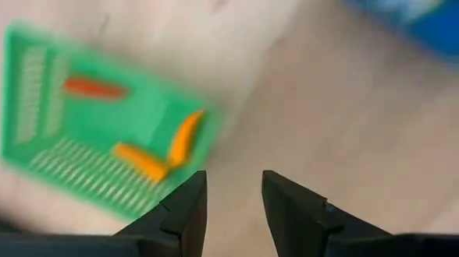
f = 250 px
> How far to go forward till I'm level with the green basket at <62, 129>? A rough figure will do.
0.13 m
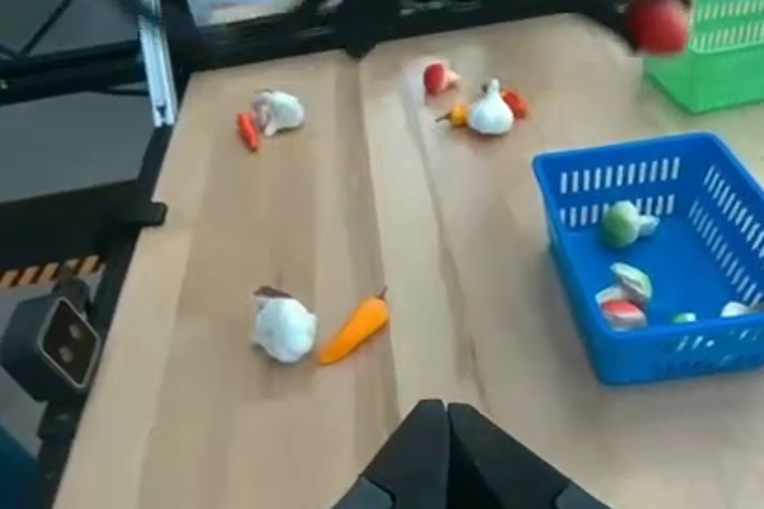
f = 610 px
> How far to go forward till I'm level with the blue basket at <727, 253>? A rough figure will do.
0.25 m
